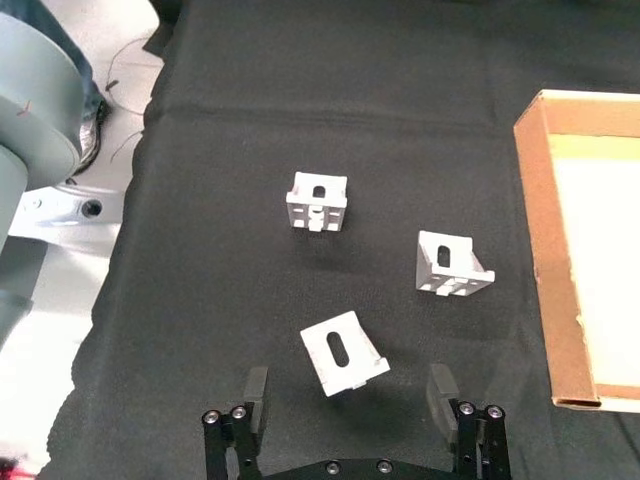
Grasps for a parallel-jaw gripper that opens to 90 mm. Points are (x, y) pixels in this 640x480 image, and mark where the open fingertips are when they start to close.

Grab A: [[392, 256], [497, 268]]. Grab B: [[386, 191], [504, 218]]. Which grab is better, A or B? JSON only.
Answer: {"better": "A", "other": "misses"}

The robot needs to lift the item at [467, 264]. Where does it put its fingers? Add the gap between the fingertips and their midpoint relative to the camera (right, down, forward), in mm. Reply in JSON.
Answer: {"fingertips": [[401, 253], [489, 267]], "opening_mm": 56, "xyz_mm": [80, 13, 250]}

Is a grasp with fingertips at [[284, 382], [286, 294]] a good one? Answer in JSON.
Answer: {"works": false, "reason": "misses"}

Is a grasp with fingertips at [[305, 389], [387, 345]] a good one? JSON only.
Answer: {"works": true}

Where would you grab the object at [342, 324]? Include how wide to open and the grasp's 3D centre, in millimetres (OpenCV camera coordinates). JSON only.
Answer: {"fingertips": [[296, 369], [384, 333]], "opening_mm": 55, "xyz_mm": [13, 64, 228]}

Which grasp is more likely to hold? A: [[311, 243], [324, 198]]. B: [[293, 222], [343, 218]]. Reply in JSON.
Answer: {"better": "A", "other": "finger_hits_object"}

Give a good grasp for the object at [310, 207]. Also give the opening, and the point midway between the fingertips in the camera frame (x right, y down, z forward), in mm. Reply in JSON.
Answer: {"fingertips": [[267, 224], [362, 220]], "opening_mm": 62, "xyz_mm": [-2, -12, 256]}

